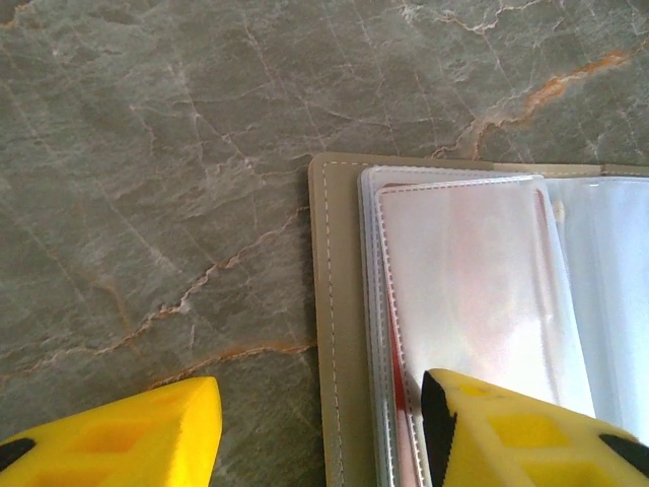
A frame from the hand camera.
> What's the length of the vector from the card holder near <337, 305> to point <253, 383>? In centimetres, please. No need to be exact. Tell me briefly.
Around 3 centimetres, point to point.
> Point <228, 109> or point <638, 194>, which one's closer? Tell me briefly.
I'd say point <228, 109>.
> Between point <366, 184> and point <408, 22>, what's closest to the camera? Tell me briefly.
Closer: point <366, 184>
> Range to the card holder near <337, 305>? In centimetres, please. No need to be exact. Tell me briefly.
It's 10 centimetres away.
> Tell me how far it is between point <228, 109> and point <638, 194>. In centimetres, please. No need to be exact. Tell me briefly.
It's about 13 centimetres.
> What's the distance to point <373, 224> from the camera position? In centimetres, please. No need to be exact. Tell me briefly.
The depth is 10 centimetres.
